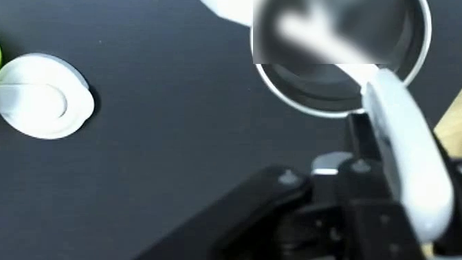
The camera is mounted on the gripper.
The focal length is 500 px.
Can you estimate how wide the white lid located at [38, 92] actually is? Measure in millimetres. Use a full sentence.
Width-wise, the white lid located at [38, 92] comes in at 87 mm.
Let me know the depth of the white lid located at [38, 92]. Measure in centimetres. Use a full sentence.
In this image, the depth of the white lid located at [38, 92] is roughly 47.2 cm.
